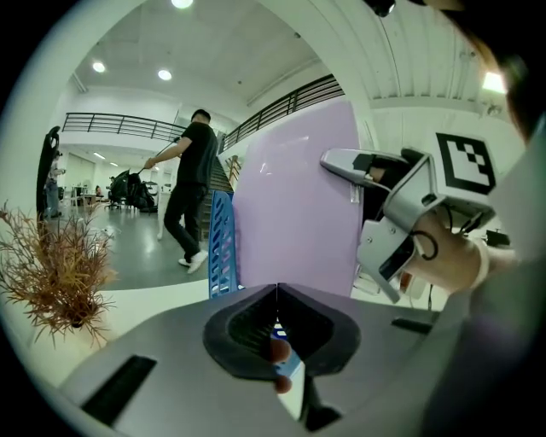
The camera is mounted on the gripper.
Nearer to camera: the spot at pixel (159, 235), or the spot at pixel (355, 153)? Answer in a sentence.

Between the spot at pixel (159, 235) and the spot at pixel (355, 153), the one that comes first in depth is the spot at pixel (355, 153).

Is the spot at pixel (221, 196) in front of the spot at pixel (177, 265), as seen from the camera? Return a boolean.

True

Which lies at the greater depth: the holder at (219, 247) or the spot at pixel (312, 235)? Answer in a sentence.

Between the holder at (219, 247) and the spot at pixel (312, 235), the more distant from the lens is the holder at (219, 247).

